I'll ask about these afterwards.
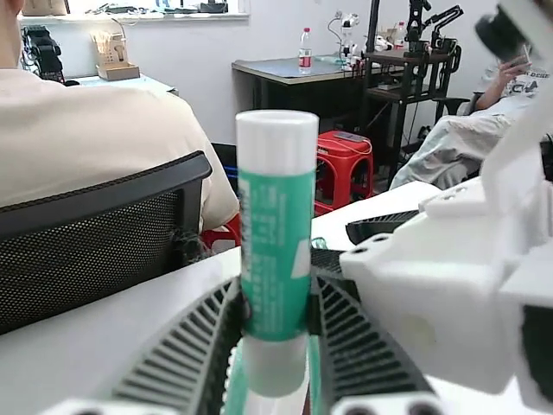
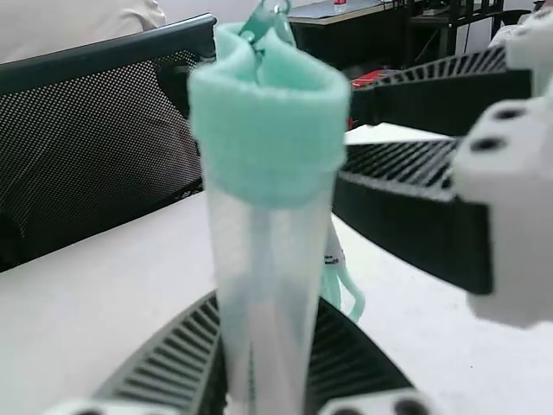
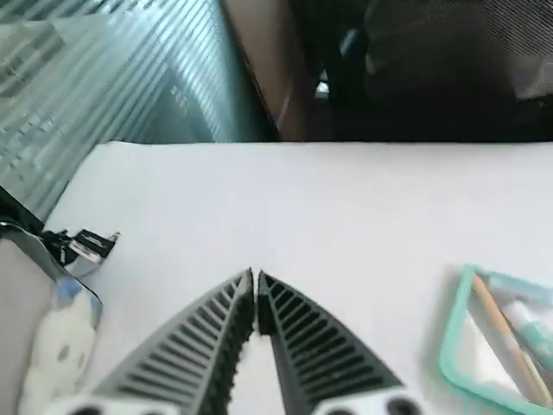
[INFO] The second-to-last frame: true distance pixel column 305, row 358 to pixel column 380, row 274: 0.150 m
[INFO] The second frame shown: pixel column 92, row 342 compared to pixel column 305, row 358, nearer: Pixel column 305, row 358
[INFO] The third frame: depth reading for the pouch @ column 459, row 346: 0.355 m
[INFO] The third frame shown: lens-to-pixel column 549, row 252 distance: 0.389 m
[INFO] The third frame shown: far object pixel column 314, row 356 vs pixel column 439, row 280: Pixel column 439, row 280
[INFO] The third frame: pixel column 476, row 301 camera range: 0.366 m
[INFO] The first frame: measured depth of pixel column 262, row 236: 0.102 m
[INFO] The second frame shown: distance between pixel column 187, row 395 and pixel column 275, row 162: 0.070 m
